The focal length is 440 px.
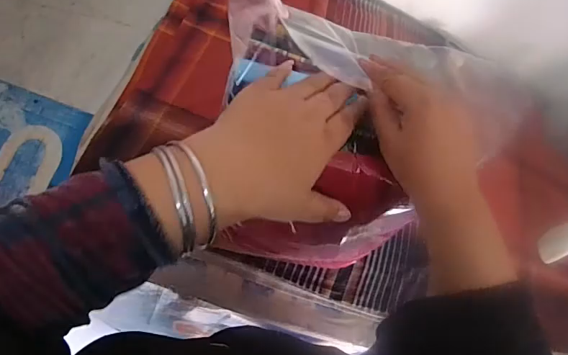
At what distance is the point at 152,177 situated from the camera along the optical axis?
25.1cm

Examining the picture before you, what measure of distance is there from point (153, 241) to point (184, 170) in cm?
4.6

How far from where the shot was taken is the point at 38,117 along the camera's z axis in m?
0.544

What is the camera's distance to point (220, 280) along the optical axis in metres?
0.543

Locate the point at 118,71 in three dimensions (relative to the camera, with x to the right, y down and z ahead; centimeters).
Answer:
(-24.2, -15.8, 60.8)

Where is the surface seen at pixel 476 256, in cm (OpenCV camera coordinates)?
(15.1, 6.1, 32.1)

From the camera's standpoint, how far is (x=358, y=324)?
56.6 cm

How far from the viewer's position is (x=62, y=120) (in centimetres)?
55.3

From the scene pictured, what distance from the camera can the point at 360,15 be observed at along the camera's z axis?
2.744ft

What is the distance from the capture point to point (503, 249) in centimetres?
32.6

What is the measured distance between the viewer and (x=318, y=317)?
1.822 feet

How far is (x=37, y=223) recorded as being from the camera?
0.224m

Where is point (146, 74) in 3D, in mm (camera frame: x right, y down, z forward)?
(-197, -150, 608)
